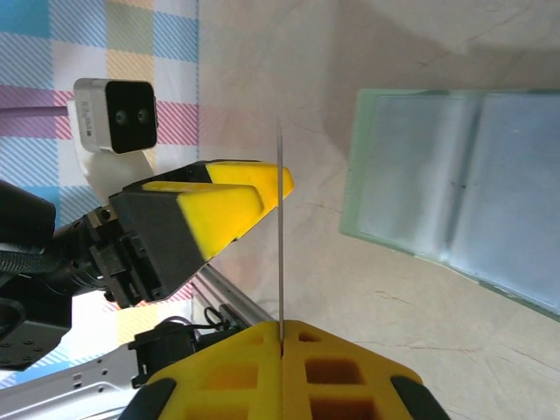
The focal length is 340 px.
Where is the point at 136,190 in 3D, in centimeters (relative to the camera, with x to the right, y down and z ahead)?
(-7.1, -1.1, 17.5)

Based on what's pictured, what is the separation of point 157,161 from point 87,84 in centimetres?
55.0

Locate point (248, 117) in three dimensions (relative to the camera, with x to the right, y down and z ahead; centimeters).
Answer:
(-3.8, -12.8, 46.9)

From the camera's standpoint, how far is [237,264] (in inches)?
20.66

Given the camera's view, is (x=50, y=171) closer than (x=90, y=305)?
Yes

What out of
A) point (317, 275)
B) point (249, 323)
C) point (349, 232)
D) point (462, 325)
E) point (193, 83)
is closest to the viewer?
point (462, 325)

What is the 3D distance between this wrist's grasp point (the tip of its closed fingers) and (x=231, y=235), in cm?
8.3

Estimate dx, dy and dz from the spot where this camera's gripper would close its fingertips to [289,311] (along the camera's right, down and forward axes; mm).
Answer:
(14, 80, 299)

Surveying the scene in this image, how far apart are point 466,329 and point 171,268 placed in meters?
0.175

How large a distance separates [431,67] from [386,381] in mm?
214

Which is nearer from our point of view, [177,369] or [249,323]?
[177,369]

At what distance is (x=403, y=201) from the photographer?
0.235 m

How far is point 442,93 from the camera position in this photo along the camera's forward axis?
212mm

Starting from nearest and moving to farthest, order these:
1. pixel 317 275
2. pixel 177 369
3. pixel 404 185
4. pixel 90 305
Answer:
pixel 177 369
pixel 404 185
pixel 317 275
pixel 90 305

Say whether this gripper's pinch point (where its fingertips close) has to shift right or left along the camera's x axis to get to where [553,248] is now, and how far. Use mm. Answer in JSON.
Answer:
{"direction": "right", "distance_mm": 127}

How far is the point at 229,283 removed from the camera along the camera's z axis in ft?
1.850

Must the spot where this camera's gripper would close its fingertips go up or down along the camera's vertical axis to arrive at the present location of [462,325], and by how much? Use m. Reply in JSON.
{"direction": "down", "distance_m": 0.034}

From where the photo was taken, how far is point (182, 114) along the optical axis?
0.733 meters

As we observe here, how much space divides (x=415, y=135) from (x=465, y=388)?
0.526 ft

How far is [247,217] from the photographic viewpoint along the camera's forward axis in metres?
0.172

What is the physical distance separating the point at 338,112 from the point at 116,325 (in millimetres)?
651

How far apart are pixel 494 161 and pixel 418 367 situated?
0.481ft

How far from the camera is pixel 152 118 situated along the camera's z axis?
0.742 ft

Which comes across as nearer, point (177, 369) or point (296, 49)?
point (177, 369)

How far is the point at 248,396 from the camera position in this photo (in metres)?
0.059

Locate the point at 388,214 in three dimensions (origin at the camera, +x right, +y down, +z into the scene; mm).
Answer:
(83, 3, 254)

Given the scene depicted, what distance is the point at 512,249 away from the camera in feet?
0.567
